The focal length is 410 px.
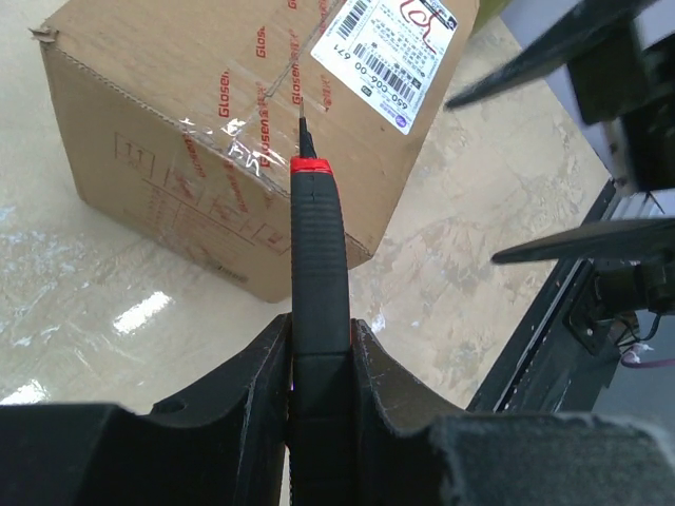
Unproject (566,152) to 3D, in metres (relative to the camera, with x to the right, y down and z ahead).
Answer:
(0.371, -0.174, 0.679)

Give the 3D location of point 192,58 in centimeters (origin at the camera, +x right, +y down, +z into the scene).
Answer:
(-7.4, -9.7, 19.9)

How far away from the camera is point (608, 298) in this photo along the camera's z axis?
58.3 cm

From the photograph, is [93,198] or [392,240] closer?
[93,198]

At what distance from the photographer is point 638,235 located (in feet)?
0.625

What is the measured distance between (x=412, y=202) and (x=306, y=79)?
0.940 ft

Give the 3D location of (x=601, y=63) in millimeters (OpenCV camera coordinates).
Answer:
(136, -102, 215)

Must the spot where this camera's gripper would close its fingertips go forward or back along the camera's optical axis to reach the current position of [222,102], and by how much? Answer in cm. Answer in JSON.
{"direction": "forward", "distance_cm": 5.3}

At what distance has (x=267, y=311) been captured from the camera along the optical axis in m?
0.378

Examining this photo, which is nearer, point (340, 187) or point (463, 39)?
point (340, 187)

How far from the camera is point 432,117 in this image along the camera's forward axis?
272 mm

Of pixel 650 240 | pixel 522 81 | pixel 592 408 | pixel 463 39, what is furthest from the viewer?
pixel 592 408

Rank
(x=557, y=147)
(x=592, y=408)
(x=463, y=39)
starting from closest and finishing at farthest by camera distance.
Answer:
(x=463, y=39)
(x=592, y=408)
(x=557, y=147)

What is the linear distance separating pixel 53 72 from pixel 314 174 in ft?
0.486

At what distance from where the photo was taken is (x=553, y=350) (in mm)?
534

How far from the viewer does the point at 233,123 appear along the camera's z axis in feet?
0.660

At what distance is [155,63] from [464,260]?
40.8 cm

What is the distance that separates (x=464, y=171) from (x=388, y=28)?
12.26 inches

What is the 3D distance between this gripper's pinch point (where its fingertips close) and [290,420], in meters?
0.042

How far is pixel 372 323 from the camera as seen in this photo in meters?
0.426

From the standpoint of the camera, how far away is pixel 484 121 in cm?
59.6

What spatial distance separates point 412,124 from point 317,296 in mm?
181

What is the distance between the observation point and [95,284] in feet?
1.051

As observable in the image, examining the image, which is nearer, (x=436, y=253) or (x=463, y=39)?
(x=463, y=39)

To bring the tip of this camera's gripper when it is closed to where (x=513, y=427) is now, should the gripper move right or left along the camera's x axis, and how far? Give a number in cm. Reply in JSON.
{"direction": "right", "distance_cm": 2.1}

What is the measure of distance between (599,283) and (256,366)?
637mm

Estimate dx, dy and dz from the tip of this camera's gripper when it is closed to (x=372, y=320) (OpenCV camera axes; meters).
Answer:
(0.038, 0.042, 0.278)
